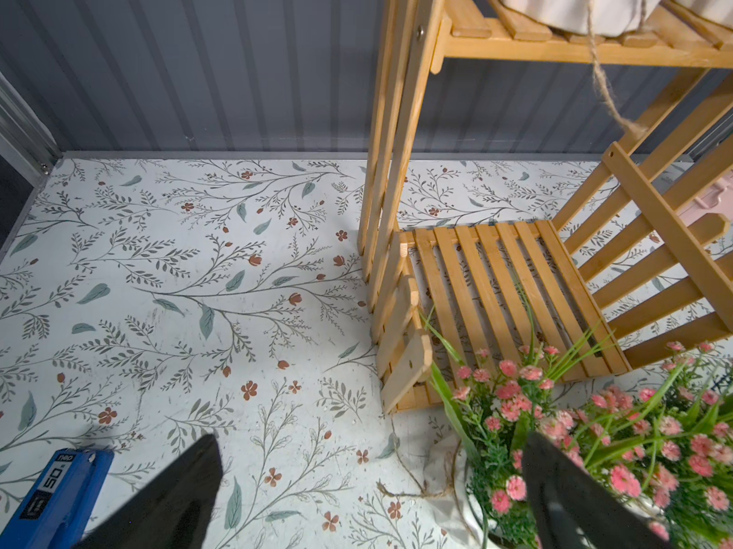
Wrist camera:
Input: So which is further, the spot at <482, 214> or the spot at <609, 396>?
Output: the spot at <482, 214>
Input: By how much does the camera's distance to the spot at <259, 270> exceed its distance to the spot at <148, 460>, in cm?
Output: 10.6 centimetres
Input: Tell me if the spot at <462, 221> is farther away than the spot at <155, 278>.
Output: yes
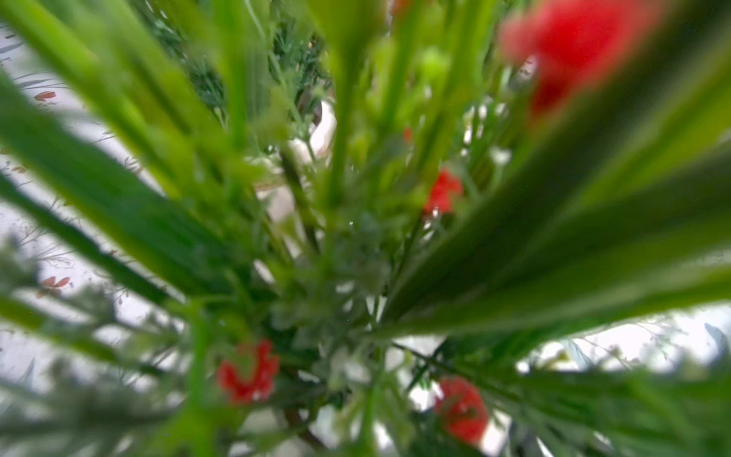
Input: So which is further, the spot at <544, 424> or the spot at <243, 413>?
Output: the spot at <243, 413>
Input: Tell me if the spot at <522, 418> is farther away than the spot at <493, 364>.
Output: no
